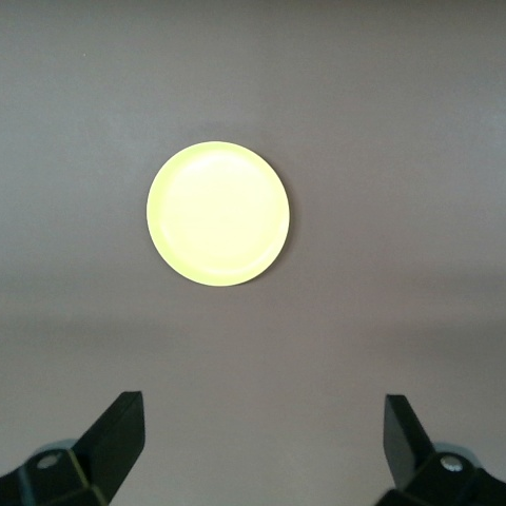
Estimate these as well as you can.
Q1. where's the yellow plate at (219, 215) from the tool tip, lateral vertical and depth
Measure in cm.
A1. Left: 8.5 centimetres / up: 6.7 centimetres / forward: 38.4 centimetres

